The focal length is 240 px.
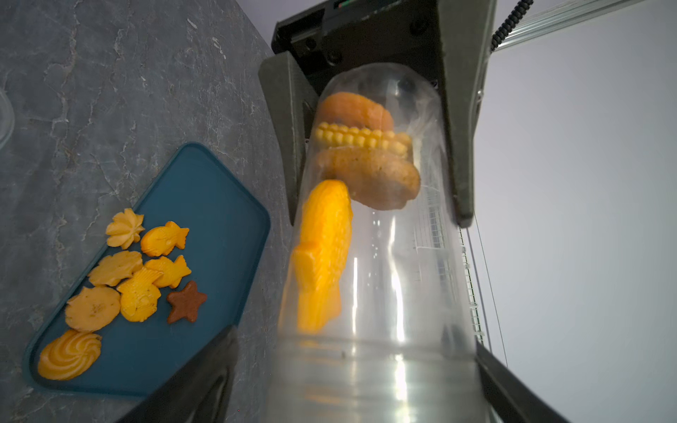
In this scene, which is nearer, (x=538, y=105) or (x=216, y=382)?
(x=216, y=382)

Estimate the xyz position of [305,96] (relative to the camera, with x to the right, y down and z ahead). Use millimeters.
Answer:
(-18, -53, 123)

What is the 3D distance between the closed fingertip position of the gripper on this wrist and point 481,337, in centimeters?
59.2

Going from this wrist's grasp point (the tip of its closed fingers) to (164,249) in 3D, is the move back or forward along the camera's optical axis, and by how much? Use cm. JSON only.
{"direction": "forward", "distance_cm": 21.2}

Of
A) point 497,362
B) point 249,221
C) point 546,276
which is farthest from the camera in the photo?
point 546,276

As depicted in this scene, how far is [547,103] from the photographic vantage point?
588 millimetres

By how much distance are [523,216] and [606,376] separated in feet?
1.035

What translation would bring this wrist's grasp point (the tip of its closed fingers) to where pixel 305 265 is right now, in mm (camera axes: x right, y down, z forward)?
(-12, -33, -20)

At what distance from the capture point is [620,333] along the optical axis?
467 millimetres

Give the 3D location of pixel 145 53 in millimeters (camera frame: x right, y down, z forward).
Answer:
(-278, -201, 336)

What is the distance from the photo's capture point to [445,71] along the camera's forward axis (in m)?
0.083

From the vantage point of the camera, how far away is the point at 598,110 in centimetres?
54.8

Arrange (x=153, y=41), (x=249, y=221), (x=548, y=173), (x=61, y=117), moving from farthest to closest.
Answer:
(x=548, y=173)
(x=249, y=221)
(x=153, y=41)
(x=61, y=117)

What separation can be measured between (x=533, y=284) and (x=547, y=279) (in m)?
0.029

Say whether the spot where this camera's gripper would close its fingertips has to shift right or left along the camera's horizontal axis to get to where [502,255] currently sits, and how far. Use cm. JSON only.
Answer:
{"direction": "right", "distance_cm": 37.9}

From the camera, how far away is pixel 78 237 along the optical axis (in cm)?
24.8

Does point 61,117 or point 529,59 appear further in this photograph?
point 529,59

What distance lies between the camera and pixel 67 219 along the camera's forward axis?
0.796 feet

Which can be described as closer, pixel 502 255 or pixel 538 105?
pixel 502 255

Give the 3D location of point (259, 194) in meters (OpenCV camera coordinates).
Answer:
(-0.177, -0.023, 0.520)

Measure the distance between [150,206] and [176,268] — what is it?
3.27 inches

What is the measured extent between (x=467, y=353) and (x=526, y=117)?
724mm

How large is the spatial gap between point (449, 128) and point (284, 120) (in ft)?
0.246

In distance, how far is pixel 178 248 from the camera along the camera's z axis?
0.338 m

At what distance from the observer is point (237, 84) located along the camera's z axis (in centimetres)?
49.9

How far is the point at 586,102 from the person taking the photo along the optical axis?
1.836 feet

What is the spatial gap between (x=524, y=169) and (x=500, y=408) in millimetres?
657
